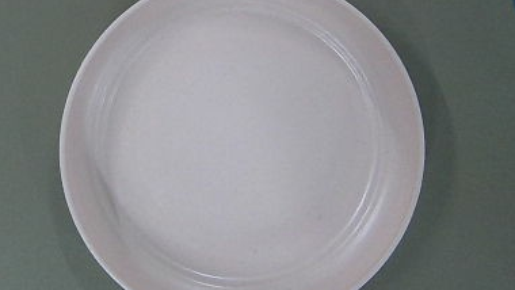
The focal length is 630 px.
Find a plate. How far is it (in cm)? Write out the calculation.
Position in the image: (243, 147)
Opposite edges: (60, 150), (423, 150)
Size in the image = 423 - 60 = 363 px
Real size ≈ 20.1 cm
Distance = focal length * real size / size in the image = 630 * 20.1 / 363 = 34.9 cm
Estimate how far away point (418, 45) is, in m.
0.37
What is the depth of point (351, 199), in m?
0.37
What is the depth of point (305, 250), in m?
0.37
